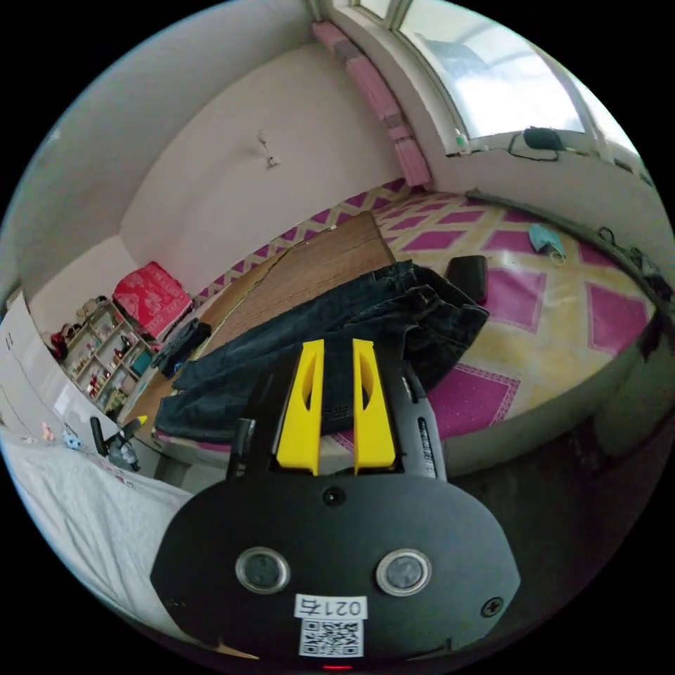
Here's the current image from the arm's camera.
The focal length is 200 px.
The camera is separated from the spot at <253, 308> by 1.066 metres.
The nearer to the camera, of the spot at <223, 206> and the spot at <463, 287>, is the spot at <463, 287>.
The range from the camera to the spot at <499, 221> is 0.595 metres.
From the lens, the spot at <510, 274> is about 0.381 metres away.
